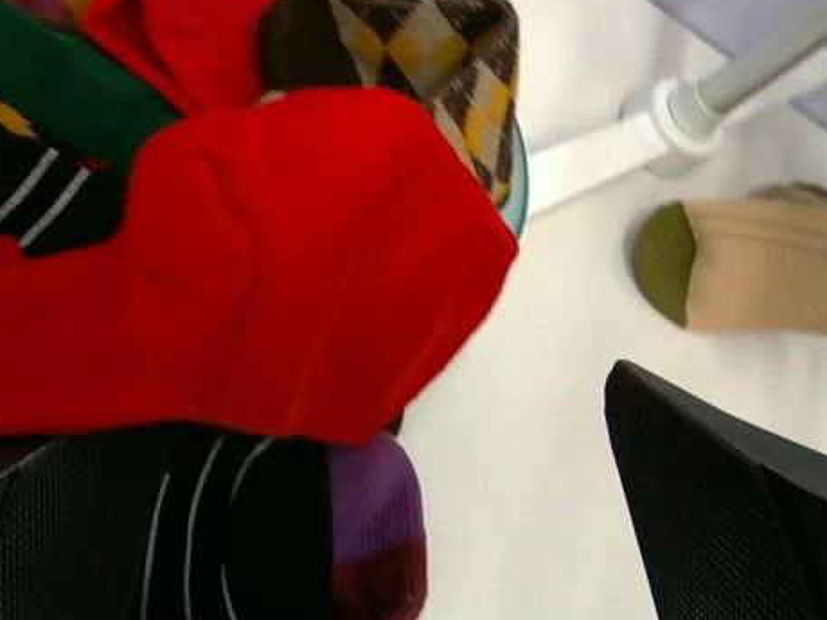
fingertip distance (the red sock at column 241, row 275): 42 millimeters
